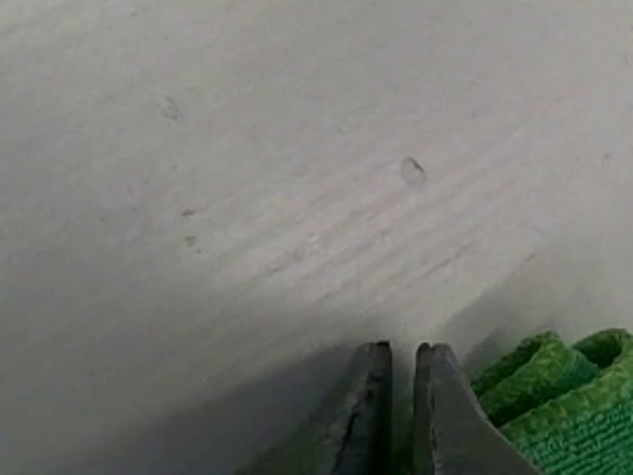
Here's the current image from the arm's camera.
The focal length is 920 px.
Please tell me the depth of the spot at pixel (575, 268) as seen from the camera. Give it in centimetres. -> 16.9 centimetres, roughly.
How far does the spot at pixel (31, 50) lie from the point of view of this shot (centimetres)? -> Around 12.8 centimetres.
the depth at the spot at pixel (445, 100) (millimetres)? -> 154 millimetres, roughly.
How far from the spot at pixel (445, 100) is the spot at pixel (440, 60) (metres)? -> They're about 0.007 metres apart.
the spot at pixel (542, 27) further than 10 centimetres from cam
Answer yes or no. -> Yes.
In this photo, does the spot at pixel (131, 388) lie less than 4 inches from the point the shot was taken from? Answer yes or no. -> No.
